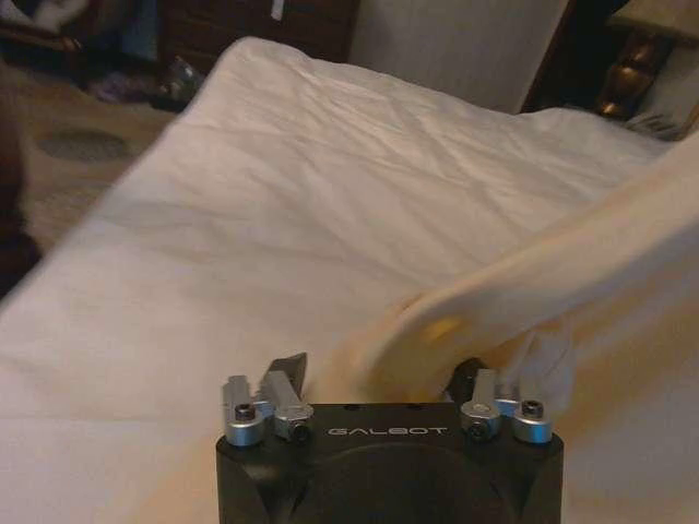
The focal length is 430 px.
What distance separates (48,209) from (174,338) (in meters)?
1.494

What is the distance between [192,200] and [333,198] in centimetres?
17.0

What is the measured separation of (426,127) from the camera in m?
1.058

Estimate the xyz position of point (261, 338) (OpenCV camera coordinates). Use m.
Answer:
(-0.065, 0.051, 0.310)

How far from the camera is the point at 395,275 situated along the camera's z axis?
1.435ft

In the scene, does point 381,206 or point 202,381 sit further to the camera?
point 381,206

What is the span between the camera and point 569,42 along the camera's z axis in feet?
10.505

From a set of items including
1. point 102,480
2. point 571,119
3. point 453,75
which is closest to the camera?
point 102,480

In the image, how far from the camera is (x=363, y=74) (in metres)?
1.373

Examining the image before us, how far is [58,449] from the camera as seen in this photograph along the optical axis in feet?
0.688

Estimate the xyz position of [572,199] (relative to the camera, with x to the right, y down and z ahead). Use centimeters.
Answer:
(42.8, -13.2, 83.1)

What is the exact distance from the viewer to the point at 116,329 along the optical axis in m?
0.283

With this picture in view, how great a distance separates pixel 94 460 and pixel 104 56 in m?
3.542

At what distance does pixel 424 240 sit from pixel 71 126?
2.203 metres

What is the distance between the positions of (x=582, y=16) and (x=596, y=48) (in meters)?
0.253

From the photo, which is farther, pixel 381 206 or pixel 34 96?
pixel 34 96

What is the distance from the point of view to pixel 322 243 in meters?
0.449

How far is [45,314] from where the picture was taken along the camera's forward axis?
283 mm

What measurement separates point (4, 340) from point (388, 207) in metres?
0.410

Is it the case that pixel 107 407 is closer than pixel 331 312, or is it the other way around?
pixel 107 407

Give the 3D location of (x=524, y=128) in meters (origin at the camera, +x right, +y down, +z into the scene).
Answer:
(0.575, -0.464, 1.429)

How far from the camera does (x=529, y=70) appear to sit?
3476 mm

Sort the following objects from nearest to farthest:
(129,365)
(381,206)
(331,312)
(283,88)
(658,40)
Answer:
(129,365) → (331,312) → (381,206) → (283,88) → (658,40)
